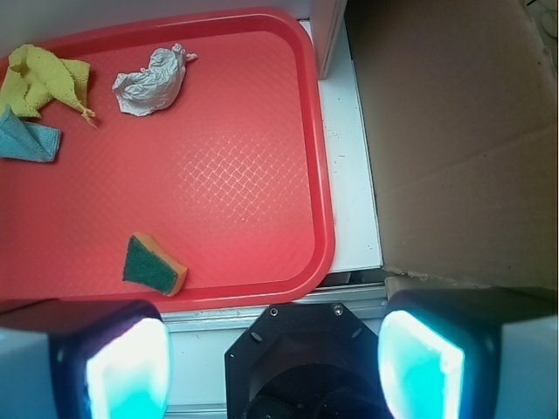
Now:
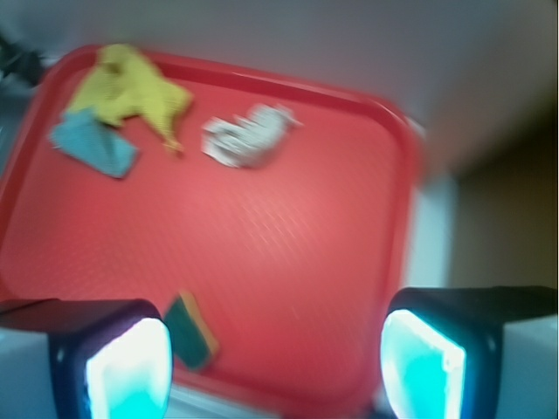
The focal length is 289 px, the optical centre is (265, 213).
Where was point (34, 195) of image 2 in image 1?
out of view
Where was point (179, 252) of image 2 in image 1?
[126, 205]
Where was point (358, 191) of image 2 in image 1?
[266, 97]
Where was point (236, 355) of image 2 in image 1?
[205, 274]
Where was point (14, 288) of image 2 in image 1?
out of view
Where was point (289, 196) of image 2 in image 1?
[206, 123]
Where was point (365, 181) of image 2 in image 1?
[269, 86]
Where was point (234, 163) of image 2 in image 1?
[147, 111]
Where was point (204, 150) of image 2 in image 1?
[118, 109]
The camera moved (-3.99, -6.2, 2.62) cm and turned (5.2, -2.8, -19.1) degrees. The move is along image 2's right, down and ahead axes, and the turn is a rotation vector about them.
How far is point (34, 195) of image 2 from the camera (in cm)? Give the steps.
Match in image 1: out of view, so can't triangulate
Estimated depth: about 28.8 cm
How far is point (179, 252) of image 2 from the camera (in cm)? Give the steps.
Match in image 1: (126, 205)
Lens distortion: small
With the camera's turn undone = (126, 205) rotated by (-5.2, 2.8, 19.1) degrees = (149, 189)
Disparity in y = 189 - 252 = -63 px
Pixels from centre = 189 - 213 = -24 px
Depth = (focal length * move down - pixels from centre * move ahead) / disparity = (289 * (-6.2) - (-24) * 2.62) / (-63) = (-1791.8 - (-62.88)) / (-63) = -1728.92 / (-63) = 27.4 cm
